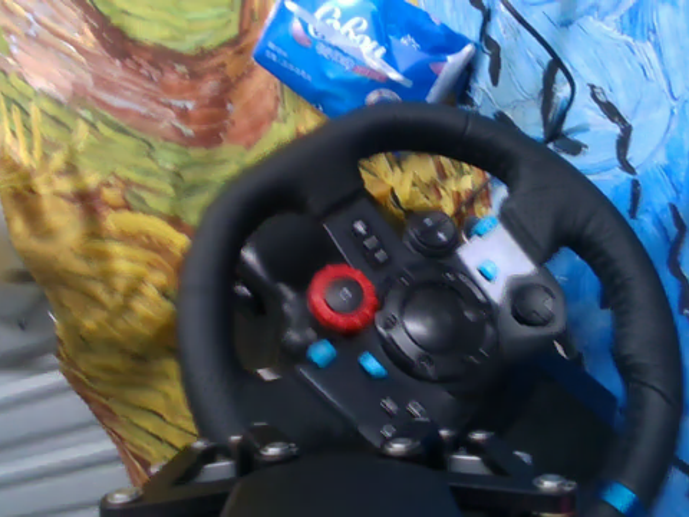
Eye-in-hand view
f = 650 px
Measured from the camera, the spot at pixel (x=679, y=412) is 34.9 cm away.
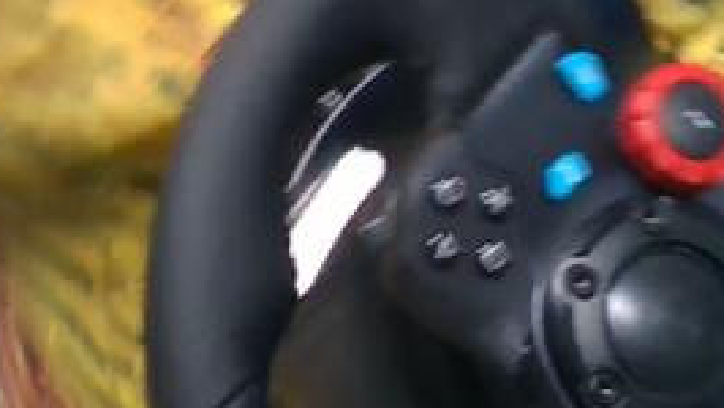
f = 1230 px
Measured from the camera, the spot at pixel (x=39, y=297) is 63.3 cm away.
